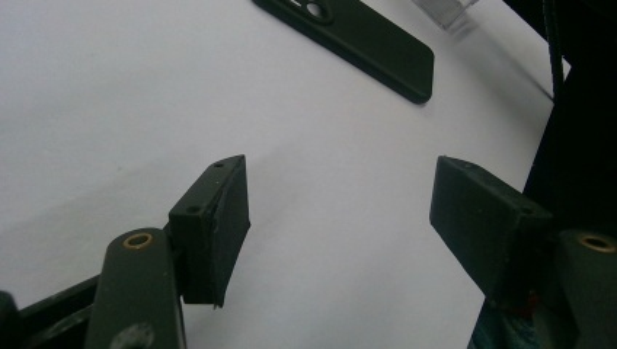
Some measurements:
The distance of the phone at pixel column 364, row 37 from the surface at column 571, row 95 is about 344 millimetres.
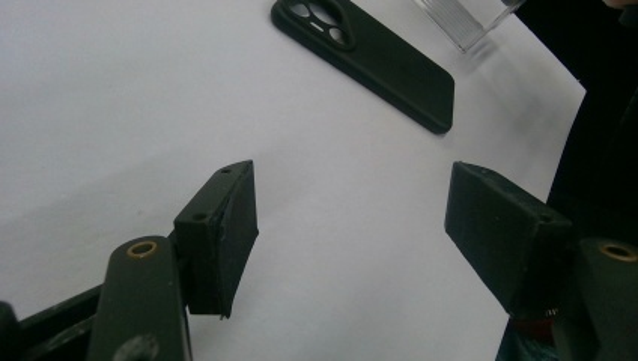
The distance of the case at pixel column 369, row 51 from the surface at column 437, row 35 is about 134 millimetres.
